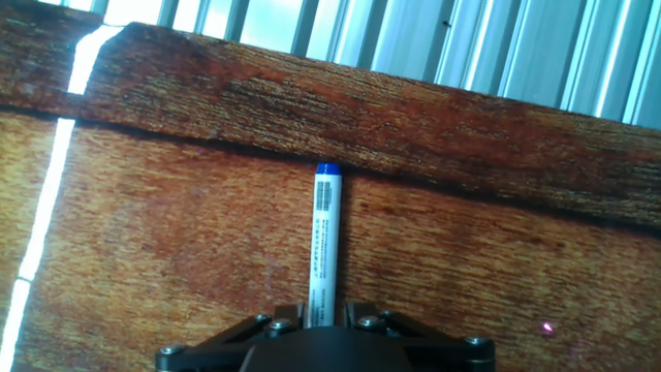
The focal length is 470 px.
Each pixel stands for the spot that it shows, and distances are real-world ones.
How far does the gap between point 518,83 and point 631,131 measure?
0.072m

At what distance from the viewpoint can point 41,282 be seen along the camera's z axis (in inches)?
10.84

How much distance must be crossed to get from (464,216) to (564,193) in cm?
6.1

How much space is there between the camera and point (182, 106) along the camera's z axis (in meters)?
0.274

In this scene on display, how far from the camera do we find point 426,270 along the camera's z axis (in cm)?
27.8

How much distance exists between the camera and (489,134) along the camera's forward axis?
0.276 m

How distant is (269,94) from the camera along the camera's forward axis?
0.899 ft

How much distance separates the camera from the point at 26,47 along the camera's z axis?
0.889ft

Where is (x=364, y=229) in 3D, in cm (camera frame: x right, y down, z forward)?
(1.8, 2.9, 27.7)

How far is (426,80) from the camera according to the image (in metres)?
0.277

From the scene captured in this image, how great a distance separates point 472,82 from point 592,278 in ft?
0.449

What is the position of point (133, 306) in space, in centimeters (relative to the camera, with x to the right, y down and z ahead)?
(-11.8, 7.4, 27.7)

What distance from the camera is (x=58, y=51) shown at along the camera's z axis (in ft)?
0.891

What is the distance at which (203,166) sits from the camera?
27.5cm

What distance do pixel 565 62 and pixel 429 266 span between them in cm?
14.5

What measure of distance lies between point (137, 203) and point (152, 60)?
0.274 feet

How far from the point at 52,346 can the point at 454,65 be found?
29.0 cm

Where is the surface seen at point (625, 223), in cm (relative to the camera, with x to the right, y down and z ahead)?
(17.3, 2.5, 27.8)
